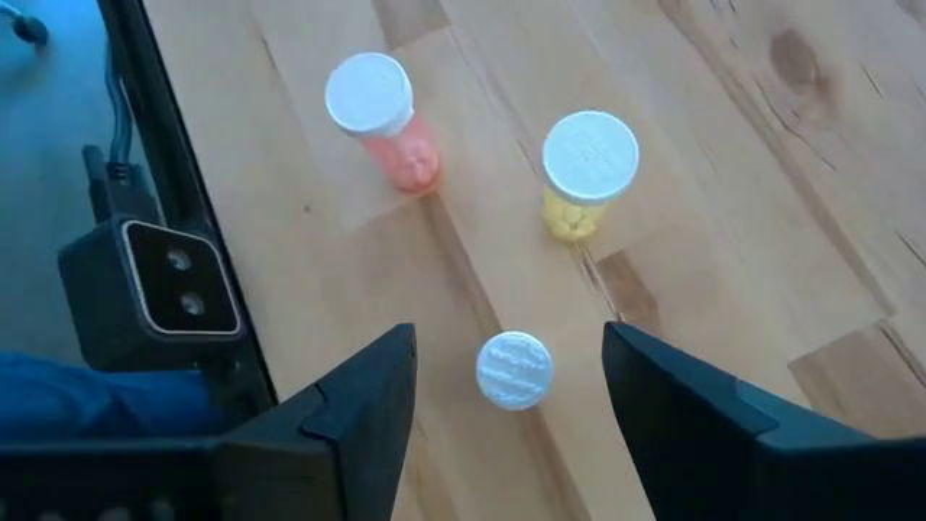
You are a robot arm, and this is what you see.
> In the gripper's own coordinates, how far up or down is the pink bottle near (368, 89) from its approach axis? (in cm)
5.5 up
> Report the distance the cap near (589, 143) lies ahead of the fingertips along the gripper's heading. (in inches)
1.4
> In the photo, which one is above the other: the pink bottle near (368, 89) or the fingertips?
The pink bottle near (368, 89)
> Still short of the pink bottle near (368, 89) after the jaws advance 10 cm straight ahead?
No
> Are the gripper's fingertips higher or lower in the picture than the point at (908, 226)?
Lower
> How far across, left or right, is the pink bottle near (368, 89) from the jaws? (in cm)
4.2 left
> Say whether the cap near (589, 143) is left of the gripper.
No
